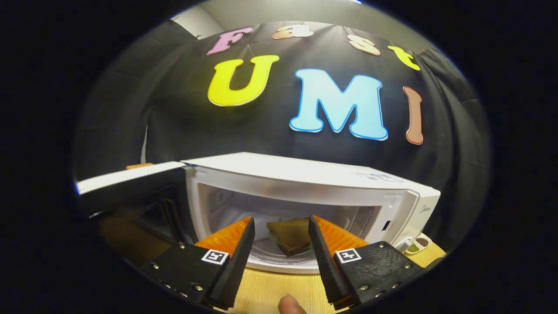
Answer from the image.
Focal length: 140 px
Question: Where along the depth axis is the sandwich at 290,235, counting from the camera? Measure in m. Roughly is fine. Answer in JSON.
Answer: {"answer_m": 0.24}

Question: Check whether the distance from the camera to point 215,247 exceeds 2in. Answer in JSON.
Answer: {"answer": true}

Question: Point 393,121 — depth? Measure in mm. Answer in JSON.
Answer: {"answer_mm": 390}

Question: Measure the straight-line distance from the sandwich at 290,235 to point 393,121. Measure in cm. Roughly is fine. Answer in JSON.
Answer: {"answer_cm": 54}

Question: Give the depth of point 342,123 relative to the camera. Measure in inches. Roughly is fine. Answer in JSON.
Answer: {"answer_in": 17}

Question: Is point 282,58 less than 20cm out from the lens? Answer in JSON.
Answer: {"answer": false}

